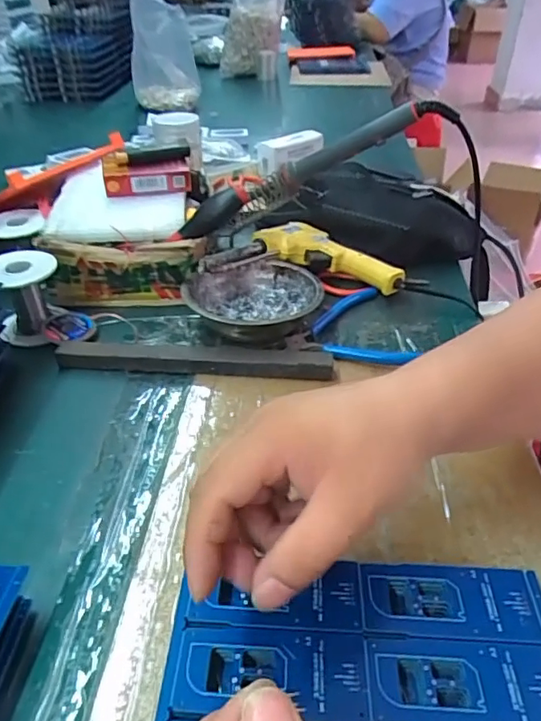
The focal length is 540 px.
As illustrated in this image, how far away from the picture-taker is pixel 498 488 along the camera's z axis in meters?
0.370

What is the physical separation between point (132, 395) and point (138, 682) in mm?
222

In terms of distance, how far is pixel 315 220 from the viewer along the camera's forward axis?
0.614 m

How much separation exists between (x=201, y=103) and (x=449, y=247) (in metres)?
0.767

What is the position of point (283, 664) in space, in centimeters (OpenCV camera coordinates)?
(0.6, 14.7, 26.1)

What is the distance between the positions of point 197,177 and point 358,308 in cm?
26.3

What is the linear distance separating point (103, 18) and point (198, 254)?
42.42 inches

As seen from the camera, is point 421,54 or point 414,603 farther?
point 421,54

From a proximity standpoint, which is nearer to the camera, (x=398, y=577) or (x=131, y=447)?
(x=398, y=577)

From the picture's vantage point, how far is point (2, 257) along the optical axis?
19.50 inches

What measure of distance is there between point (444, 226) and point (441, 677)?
47.7 centimetres

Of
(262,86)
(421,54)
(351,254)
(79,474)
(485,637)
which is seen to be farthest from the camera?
(421,54)

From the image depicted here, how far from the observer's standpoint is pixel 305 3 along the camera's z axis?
160.4 centimetres

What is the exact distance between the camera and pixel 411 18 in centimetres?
181.3

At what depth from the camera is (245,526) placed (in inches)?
10.23

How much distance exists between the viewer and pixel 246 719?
6.68 inches

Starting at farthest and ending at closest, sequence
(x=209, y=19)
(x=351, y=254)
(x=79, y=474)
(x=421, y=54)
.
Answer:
(x=421, y=54) > (x=209, y=19) > (x=351, y=254) > (x=79, y=474)

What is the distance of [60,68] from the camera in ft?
3.829

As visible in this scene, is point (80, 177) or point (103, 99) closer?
point (80, 177)

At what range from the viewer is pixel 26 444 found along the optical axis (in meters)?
0.403

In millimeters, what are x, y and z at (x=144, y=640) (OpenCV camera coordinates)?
(-67, 149, 287)

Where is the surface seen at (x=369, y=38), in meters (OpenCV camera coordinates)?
(0.318, -1.034, 1.735)

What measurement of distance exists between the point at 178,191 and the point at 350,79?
0.993 meters
